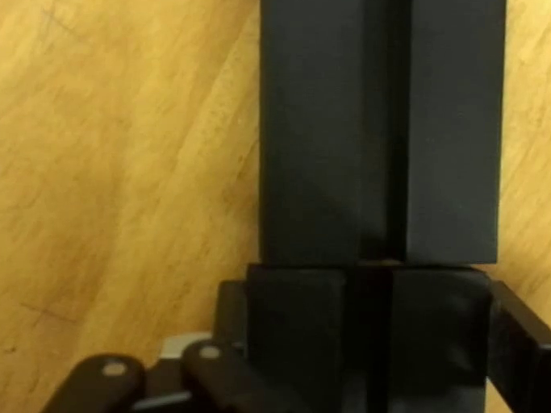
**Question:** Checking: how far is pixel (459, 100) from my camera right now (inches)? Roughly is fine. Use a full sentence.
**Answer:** The z-distance from the camera to pixel (459, 100) is 6 inches.

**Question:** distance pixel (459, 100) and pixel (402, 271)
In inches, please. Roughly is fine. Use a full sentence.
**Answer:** The Euclidean distance from pixel (459, 100) to pixel (402, 271) measures 2 inches.

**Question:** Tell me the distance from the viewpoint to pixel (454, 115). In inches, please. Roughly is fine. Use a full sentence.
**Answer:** In this image, the depth of pixel (454, 115) is roughly 6 inches.

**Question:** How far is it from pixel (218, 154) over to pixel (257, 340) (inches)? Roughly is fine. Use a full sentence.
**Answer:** The Euclidean distance from pixel (218, 154) to pixel (257, 340) measures 2 inches.

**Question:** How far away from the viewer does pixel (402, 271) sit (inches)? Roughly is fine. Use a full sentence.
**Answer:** The estimated depth of pixel (402, 271) from the camera is 6 inches.

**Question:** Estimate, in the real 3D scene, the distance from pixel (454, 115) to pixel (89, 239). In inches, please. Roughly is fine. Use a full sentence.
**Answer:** The actual distance between pixel (454, 115) and pixel (89, 239) is close to 4 inches.

